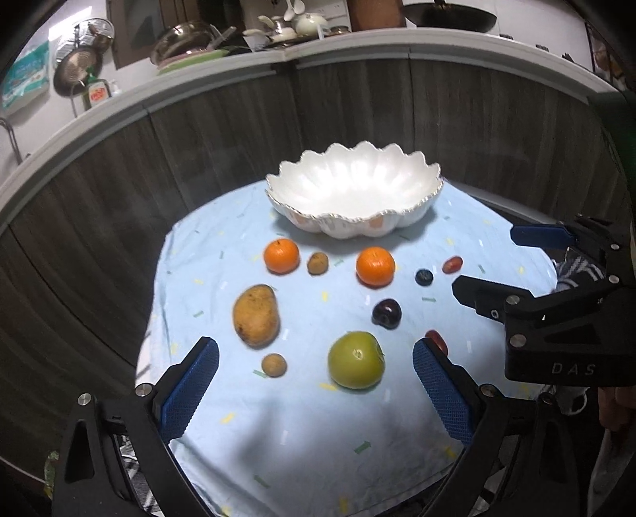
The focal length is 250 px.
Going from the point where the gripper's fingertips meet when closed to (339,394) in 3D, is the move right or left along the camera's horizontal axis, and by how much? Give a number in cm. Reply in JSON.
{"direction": "right", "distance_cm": 2.1}

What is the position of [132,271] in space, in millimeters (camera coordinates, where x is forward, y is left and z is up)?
(458, 432, -3)

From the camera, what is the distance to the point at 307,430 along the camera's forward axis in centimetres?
17.1

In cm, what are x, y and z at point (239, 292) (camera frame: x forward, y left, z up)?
(29.9, 9.6, -2.9)

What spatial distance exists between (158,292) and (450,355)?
385mm

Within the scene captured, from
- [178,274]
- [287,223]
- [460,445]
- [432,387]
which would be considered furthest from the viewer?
[287,223]

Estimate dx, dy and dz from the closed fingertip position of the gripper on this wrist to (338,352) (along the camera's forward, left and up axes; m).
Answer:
(0.050, -0.018, -0.029)

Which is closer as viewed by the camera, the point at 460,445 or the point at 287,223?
the point at 460,445

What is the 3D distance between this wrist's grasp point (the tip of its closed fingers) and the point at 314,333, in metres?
0.12

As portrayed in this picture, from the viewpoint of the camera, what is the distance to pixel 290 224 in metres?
0.39

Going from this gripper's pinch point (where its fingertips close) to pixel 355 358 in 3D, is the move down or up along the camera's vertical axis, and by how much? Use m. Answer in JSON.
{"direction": "down", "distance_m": 0.032}

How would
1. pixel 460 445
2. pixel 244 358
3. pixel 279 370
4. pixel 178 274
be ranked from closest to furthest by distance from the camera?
1. pixel 460 445
2. pixel 279 370
3. pixel 244 358
4. pixel 178 274

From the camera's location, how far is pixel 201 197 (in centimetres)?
54.8

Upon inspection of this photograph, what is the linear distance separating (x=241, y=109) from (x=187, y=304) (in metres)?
0.52

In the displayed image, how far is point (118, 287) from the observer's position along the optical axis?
1.434 ft

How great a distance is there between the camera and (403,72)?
1.307 ft

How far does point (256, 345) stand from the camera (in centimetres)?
24.1

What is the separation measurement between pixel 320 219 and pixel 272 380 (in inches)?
7.14

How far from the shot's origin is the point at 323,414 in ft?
0.59

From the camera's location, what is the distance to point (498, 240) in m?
0.28

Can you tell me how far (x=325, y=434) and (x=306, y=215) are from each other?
23.5cm

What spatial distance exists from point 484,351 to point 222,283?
324 mm

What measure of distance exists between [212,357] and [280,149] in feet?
2.36

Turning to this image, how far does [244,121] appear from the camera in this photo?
54.9cm

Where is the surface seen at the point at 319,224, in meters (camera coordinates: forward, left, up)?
(0.290, -0.005, 0.055)

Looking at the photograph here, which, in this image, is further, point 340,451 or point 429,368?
point 340,451
